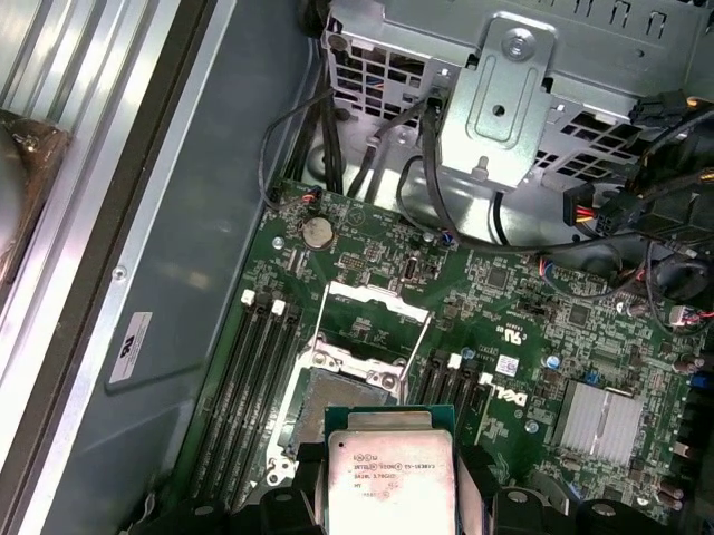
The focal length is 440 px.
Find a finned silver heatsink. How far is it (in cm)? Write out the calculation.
Pixel: (598, 422)
Opposite edges: (561, 413), (636, 434)
Size in pixels = √((636 − 561)² + (434 − 413)²) = 78 px
Physical size ≈ 4.6 cm
Depth = focal length × physical size / size in pixels = 440 × 4.6 / 78 = 25.9 cm
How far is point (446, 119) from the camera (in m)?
0.218
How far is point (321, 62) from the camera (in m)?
0.300
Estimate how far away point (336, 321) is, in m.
0.291
